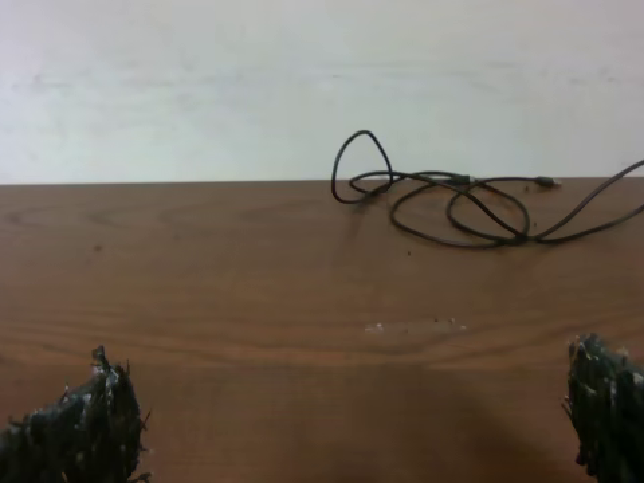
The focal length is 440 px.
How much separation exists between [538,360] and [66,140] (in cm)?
64.4

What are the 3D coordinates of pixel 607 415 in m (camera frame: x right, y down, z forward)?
(0.054, 0.033, 0.080)

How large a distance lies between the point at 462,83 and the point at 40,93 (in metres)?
0.554

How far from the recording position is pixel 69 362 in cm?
34.2

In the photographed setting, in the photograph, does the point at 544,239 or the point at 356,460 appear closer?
the point at 356,460

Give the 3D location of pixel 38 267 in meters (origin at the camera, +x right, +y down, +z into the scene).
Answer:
(-0.294, 0.027, 0.461)

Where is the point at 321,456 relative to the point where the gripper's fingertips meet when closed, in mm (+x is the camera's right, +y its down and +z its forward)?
(-4, 94, 165)

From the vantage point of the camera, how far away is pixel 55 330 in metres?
0.374

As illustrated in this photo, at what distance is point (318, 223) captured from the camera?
0.509 meters

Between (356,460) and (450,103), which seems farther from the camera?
(450,103)

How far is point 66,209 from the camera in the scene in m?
0.580

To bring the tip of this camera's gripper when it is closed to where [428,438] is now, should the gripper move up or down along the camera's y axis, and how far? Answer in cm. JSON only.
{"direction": "down", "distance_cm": 8.7}

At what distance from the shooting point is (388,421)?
0.277m

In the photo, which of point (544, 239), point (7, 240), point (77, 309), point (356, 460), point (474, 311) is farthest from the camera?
point (7, 240)

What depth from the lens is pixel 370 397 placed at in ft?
0.966

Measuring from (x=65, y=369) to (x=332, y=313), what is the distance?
0.209 m

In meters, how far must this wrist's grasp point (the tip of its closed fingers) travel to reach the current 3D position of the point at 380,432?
0.198

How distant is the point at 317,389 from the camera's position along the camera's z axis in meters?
0.303

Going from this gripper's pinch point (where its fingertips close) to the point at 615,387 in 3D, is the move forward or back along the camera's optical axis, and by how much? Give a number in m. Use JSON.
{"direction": "back", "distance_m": 0.017}

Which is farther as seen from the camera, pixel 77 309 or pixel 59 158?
pixel 59 158

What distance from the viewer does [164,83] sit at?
0.570 m

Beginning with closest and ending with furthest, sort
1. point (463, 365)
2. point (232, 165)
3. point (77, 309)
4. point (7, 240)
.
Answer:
point (463, 365) → point (77, 309) → point (7, 240) → point (232, 165)

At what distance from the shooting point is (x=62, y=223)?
0.546m

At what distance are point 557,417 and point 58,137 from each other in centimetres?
67.7

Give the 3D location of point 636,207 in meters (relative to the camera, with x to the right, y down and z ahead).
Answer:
(0.373, -0.041, 0.495)

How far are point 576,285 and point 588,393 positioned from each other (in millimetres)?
344

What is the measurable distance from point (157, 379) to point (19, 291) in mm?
207
